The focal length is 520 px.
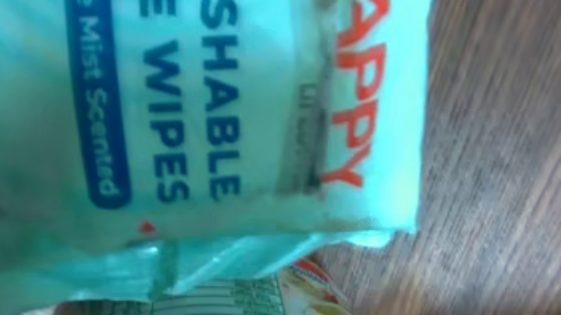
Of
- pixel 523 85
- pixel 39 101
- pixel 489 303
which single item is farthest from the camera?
pixel 489 303

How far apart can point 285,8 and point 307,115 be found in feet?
0.040

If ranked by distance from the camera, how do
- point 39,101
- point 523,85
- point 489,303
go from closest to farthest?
point 39,101, point 523,85, point 489,303

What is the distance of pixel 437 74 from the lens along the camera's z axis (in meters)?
0.096

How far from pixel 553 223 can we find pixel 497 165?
2.2 cm

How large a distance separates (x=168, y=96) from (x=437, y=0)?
2.13 inches

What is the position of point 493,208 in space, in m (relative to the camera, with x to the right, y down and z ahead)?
(0.043, 0.011, 0.111)

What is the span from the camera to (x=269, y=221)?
6.5 centimetres

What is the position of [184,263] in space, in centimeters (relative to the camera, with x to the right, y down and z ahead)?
(-1.3, 1.4, 6.9)

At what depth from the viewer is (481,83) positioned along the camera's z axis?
9.8 cm

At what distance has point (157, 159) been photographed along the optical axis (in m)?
0.058

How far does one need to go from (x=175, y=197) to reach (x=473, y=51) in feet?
0.202

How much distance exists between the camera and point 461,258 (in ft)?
0.377

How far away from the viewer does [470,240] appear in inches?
4.46

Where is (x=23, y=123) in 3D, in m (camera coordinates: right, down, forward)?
(-0.029, -0.004, 0.056)

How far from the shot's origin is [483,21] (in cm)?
9.3

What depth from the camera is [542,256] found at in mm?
119

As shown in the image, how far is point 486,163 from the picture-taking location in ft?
0.347

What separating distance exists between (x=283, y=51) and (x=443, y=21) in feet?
0.149

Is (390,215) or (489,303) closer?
(390,215)

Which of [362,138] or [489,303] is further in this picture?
[489,303]

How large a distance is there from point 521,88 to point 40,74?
83 mm

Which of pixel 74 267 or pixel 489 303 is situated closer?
pixel 74 267
